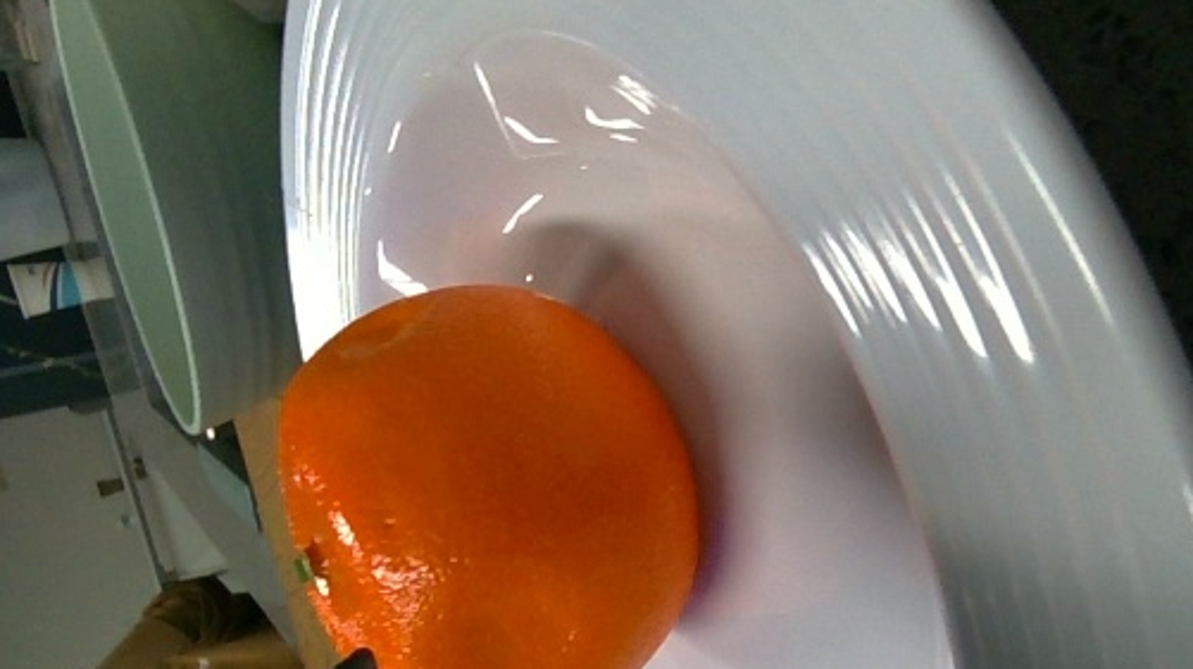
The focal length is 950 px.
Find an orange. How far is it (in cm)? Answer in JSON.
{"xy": [489, 474], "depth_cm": 13.0}
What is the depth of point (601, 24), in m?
0.098
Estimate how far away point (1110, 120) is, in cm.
8.8
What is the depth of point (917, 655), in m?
0.121
